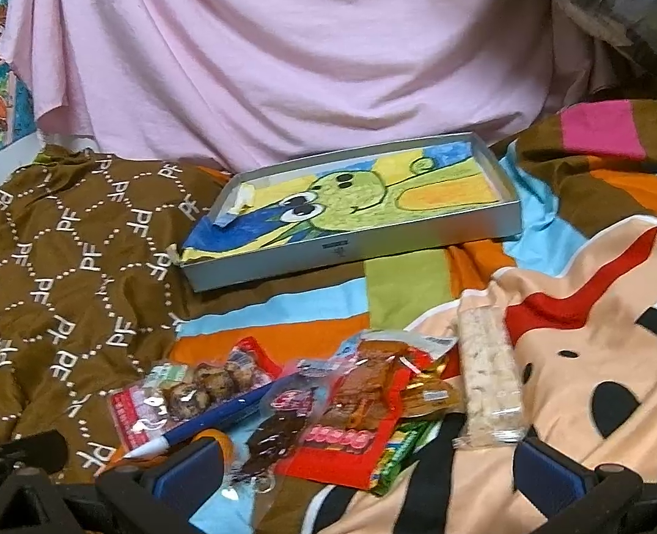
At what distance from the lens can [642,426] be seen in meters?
0.18

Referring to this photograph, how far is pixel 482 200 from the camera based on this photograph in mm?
485

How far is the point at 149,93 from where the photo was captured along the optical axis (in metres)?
0.65

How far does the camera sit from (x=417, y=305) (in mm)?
390

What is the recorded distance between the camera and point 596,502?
6.4 cm

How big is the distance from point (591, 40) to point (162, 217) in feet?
2.18

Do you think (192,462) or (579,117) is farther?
(579,117)

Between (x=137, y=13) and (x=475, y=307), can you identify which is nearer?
(x=475, y=307)

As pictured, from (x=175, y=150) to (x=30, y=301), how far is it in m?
0.34

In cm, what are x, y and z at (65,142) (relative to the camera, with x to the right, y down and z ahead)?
(-51.3, -25.7, 75.5)

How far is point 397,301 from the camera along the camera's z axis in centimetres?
39.9

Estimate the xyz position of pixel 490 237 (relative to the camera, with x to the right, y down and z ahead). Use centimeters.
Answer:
(15.4, -3.1, 41.7)

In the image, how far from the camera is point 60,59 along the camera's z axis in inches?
25.29

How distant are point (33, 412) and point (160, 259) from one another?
0.694 ft

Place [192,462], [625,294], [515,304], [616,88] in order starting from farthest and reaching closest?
[616,88] > [515,304] > [625,294] > [192,462]

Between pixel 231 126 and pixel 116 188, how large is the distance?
0.688ft

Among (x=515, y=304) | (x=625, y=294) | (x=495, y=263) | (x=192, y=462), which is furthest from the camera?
(x=495, y=263)

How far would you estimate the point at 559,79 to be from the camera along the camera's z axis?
1.957 feet

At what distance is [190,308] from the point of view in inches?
19.15

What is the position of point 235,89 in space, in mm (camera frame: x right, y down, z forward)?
(-144, -274, 648)

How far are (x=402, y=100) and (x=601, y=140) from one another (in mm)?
300

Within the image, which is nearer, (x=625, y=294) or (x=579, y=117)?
(x=625, y=294)

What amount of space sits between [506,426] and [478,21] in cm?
59.8
